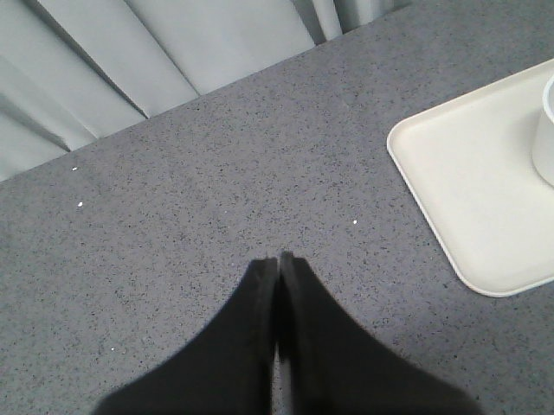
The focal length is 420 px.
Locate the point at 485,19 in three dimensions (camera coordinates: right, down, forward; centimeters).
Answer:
(26.3, -21.5, 54.4)

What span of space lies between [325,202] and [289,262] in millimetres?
365

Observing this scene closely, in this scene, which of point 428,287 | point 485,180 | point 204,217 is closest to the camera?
point 428,287

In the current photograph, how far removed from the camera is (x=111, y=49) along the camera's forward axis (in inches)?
21.52

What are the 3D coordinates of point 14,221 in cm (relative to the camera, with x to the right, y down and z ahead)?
(-38.8, 5.0, 63.1)

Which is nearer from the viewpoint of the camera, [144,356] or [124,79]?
[144,356]

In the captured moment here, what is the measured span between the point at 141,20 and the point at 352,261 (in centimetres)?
40.3

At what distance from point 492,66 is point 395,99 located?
0.375 feet

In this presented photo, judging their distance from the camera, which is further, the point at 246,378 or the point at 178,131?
the point at 178,131

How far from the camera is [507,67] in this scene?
0.493m

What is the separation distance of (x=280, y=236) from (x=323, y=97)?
0.206 m

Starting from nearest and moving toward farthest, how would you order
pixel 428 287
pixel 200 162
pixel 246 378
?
pixel 246 378 → pixel 428 287 → pixel 200 162

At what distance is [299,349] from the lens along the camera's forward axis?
7.7cm

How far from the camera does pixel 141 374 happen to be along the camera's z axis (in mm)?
436

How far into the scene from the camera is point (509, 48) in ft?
1.659

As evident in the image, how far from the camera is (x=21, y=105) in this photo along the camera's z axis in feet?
1.973

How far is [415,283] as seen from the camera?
0.397 meters

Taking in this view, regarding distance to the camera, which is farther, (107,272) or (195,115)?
(195,115)

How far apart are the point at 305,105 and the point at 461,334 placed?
13.09 inches

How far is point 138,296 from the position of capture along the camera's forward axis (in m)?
0.489

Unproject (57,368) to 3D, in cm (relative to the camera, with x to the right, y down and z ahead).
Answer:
(-24.3, 20.0, 47.3)

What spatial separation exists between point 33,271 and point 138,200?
164 mm

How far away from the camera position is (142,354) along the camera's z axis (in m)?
0.449
